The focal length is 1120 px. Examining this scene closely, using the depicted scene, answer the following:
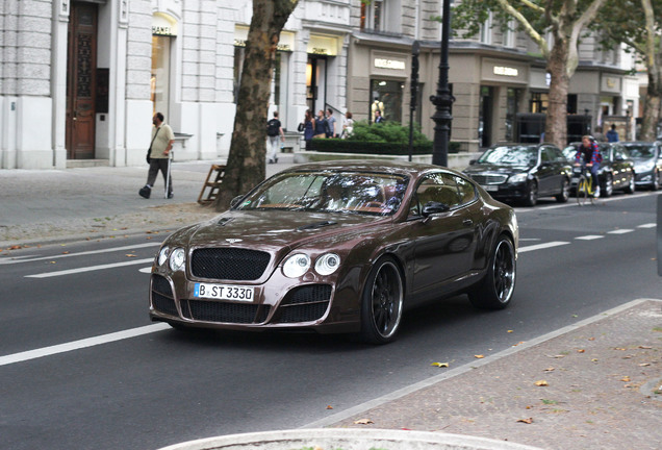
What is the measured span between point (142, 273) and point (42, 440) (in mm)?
7176

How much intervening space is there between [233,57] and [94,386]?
31721 millimetres

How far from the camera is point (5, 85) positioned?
93.8ft

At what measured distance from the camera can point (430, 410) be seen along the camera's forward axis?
6.53m

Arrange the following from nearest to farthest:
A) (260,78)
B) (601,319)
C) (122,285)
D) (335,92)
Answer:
(601,319) < (122,285) < (260,78) < (335,92)

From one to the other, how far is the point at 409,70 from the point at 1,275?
127 feet

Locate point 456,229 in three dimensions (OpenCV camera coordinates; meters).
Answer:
(1.13, 0.04, 10.10)

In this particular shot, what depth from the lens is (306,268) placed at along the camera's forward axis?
8.40 m

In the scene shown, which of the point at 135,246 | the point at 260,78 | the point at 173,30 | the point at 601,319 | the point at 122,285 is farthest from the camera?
the point at 173,30

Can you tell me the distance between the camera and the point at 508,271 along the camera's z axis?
11.2m

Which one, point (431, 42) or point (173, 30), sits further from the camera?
point (431, 42)

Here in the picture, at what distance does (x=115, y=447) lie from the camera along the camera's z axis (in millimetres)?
5895

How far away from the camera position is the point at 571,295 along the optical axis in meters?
12.0

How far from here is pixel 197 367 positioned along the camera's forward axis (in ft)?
26.1

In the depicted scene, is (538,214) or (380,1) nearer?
(538,214)

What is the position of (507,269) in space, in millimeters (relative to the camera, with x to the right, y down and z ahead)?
(1763, 442, 11211)

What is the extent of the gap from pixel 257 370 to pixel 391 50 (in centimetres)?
4173

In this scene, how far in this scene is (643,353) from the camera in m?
8.49

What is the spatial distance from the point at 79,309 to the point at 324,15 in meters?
34.2

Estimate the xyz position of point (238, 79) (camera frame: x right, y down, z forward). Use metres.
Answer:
(-3.19, -5.04, 38.91)

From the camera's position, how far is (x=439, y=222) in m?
9.86

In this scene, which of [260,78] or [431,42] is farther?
[431,42]

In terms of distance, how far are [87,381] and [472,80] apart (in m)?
46.0
